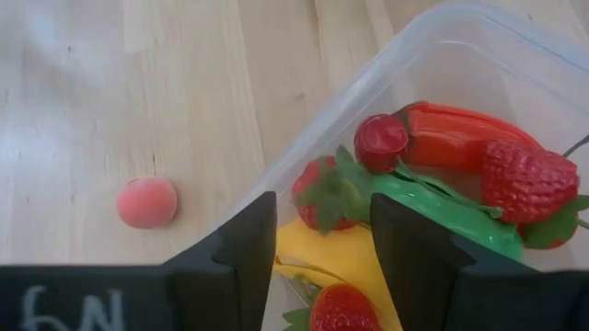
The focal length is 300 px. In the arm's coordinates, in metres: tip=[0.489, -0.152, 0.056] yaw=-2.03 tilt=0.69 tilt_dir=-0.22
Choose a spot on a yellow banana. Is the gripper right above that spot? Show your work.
Yellow banana: pixel (336, 257)
Where the gripper would land: (325, 220)
Offset right in the picture ≈ 0.003 m
Offset up in the picture ≈ -0.015 m
Picture right, in the arm's axes = (cos(yaw), sin(yaw)) = (cos(-2.03), sin(-2.03)) = (-0.443, -0.896)
Picture up, in the arm's axes = (-sin(yaw), cos(yaw)) = (0.896, -0.443)
Move = offset right × picture right + offset up × picture up = 0.003 × (-0.443, -0.896) + (-0.015) × (0.896, -0.443) = (-0.015, 0.004) m
Goal = tip + move = (0.489, -0.152) + (-0.015, 0.004) = (0.474, -0.148) m
Length of the move = √((-0.015)² + 0.004²) = 0.016 m
Lined up (within 0.02 m)? 0.016 < 0.02, so yes
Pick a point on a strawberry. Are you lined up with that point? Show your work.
Strawberry: pixel (527, 179)
Where the gripper would land: (325, 220)
Offset right in the picture ≈ 0.077 m
Offset up in the picture ≈ 0.013 m
Picture right, in the arm's axes = (cos(yaw), sin(yaw)) = (cos(-2.03), sin(-2.03)) = (-0.443, -0.896)
Picture up, in the arm's axes = (-sin(yaw), cos(yaw)) = (0.896, -0.443)
Move = offset right × picture right + offset up × picture up = 0.077 × (-0.443, -0.896) + 0.013 × (0.896, -0.443) = (-0.022, -0.075) m
Goal = tip + move = (0.489, -0.152) + (-0.022, -0.075) = (0.467, -0.227) m
Length of the move = √((-0.022)² + (-0.075)²) = 0.078 m
Lined up (within 0.02 m)? 0.078 ≥ 0.02, so no
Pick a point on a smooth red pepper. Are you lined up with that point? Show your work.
Smooth red pepper: pixel (460, 133)
Where the gripper would land: (325, 220)
Offset right in the picture ≈ 0.061 m
Offset up in the picture ≈ 0.037 m
Picture right, in the arm's axes = (cos(yaw), sin(yaw)) = (cos(-2.03), sin(-2.03)) = (-0.443, -0.896)
Picture up, in the arm's axes = (-sin(yaw), cos(yaw)) = (0.896, -0.443)
Move = offset right × picture right + offset up × picture up = 0.061 × (-0.443, -0.896) + 0.037 × (0.896, -0.443) = (0.006, -0.071) m
Goal = tip + move = (0.489, -0.152) + (0.006, -0.071) = (0.495, -0.223) m
Length of the move = √(0.006² + (-0.071)²) = 0.071 m
Lined up (within 0.02 m)? 0.071 ≥ 0.02, so no
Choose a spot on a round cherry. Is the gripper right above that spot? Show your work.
Round cherry: pixel (381, 142)
Where the gripper would land: (325, 220)
Offset right in the picture ≈ 0.025 m
Offset up in the picture ≈ 0.033 m
Picture right, in the arm's axes = (cos(yaw), sin(yaw)) = (cos(-2.03), sin(-2.03)) = (-0.443, -0.896)
Picture up, in the arm's axes = (-sin(yaw), cos(yaw)) = (0.896, -0.443)
Move = offset right × picture right + offset up × picture up = 0.025 × (-0.443, -0.896) + 0.033 × (0.896, -0.443) = (0.018, -0.037) m
Goal = tip + move = (0.489, -0.152) + (0.018, -0.037) = (0.507, -0.189) m
Length of the move = √(0.018² + (-0.037)²) = 0.041 m
Lined up (within 0.02 m)? 0.041 ≥ 0.02, so no
